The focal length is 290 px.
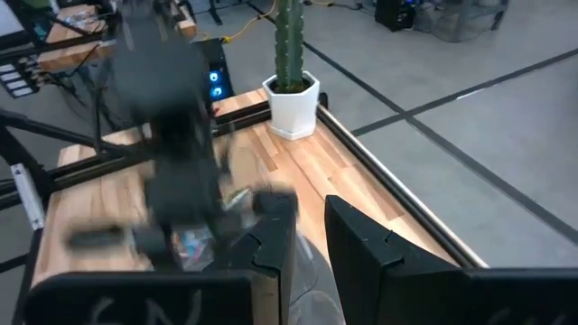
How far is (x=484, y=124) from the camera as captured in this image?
2.06 m

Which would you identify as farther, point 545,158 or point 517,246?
point 545,158

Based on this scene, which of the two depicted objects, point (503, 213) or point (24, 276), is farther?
point (503, 213)

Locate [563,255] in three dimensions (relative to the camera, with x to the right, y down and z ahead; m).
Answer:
(1.269, 0.445, 1.343)

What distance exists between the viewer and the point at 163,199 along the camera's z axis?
0.793ft

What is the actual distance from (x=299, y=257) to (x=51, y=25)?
2.06 m

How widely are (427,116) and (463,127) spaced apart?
0.25 metres

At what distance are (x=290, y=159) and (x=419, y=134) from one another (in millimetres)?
1595

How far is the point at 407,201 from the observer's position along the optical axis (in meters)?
0.61

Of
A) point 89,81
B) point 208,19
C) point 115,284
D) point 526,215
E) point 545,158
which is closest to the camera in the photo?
point 115,284

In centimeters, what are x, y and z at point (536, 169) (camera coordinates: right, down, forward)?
(148.0, 5.9, 172.7)

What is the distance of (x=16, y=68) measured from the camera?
1429 mm

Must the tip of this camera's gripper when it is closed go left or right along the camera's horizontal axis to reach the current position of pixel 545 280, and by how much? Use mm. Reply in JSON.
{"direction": "right", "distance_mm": 21}

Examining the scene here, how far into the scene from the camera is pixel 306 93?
0.71 m

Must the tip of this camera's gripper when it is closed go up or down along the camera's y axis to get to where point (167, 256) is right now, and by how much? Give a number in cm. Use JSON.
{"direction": "down", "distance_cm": 6.1}

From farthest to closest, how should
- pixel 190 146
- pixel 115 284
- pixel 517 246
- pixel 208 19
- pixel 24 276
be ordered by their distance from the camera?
pixel 208 19
pixel 517 246
pixel 24 276
pixel 190 146
pixel 115 284

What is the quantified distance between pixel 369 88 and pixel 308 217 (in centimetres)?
214.1

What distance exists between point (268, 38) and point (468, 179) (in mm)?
2675

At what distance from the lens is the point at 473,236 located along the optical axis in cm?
145.6

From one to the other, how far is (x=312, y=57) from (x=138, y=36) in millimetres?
3018

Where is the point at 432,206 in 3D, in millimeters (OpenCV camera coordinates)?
(793, 257, 1605)

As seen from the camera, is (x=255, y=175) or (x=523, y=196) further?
(x=523, y=196)

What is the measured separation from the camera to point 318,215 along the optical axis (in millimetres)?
616

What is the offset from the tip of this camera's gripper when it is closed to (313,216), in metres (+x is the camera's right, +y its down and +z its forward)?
(0.045, 0.100, 0.506)

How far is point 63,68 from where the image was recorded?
143.7 cm

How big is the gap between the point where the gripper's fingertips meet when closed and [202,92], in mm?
150

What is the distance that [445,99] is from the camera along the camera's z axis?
230.8 centimetres
